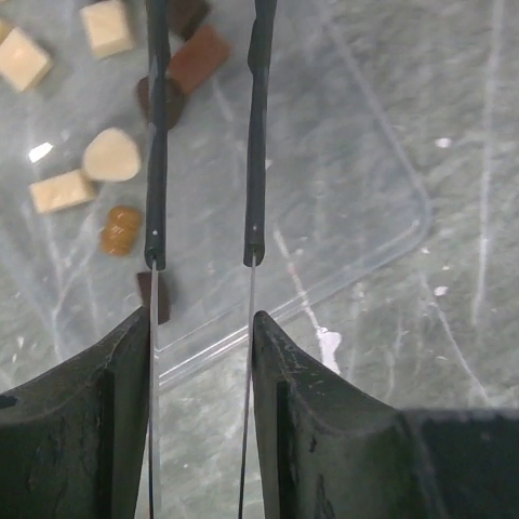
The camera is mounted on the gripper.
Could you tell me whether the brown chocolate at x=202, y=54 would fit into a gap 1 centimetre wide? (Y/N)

N.

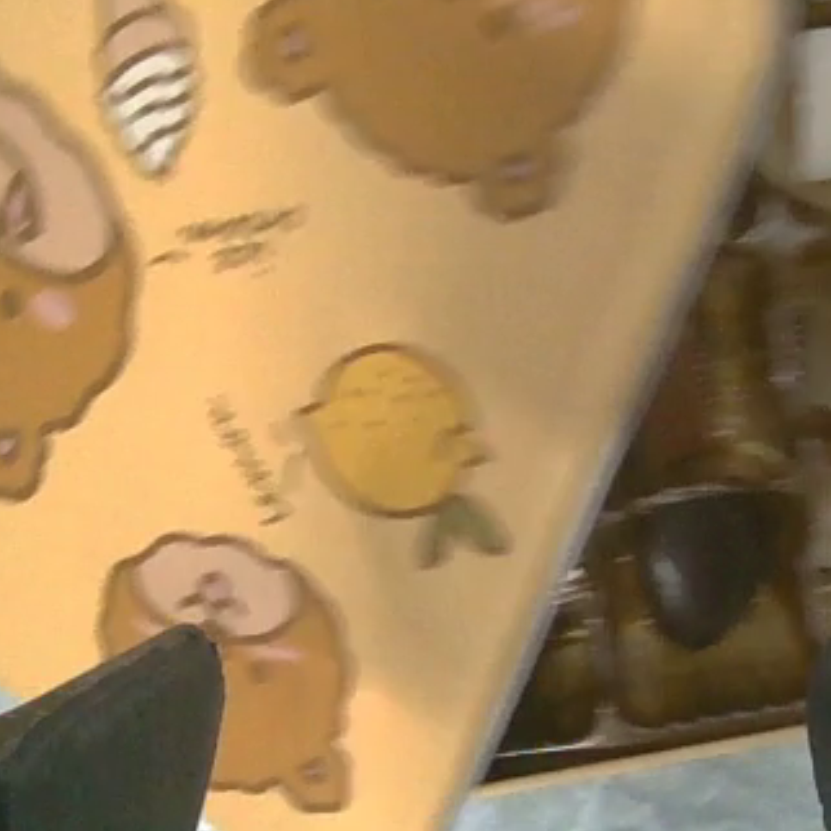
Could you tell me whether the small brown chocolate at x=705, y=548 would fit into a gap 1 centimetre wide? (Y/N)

N.

